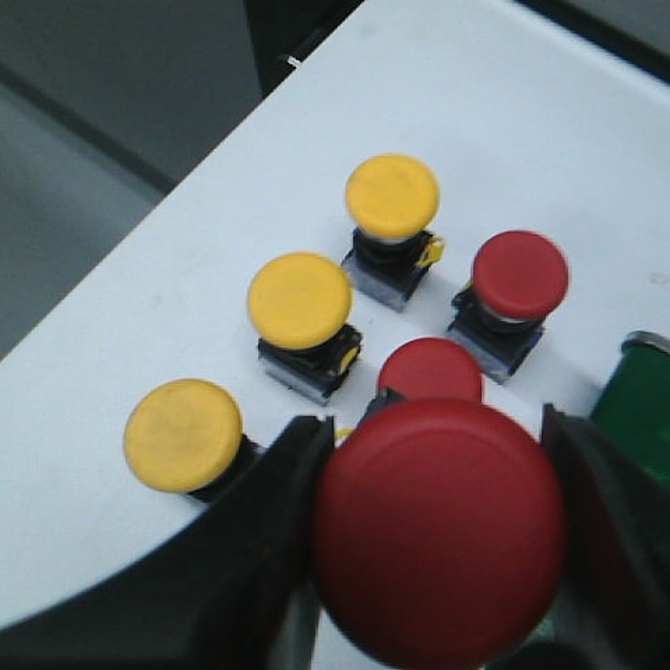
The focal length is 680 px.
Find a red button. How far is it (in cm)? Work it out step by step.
Pixel: (440, 519)
Edges: (314, 534), (564, 534)
Span in the image = 564 - 314 = 250 px
Actual span ≈ 3.7 cm
Depth = focal length × actual span / span in the image = 680 × 3.7 / 250 = 10.1 cm
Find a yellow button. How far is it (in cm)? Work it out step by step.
Pixel: (186, 426)
Edges: (124, 436), (242, 436)
Span in the image = 242 - 124 = 118 px
Actual span ≈ 3.8 cm
Depth = focal length × actual span / span in the image = 680 × 3.8 / 118 = 21.9 cm
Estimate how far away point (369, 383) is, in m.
0.318
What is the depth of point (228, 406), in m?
0.235
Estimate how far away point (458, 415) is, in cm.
10.5
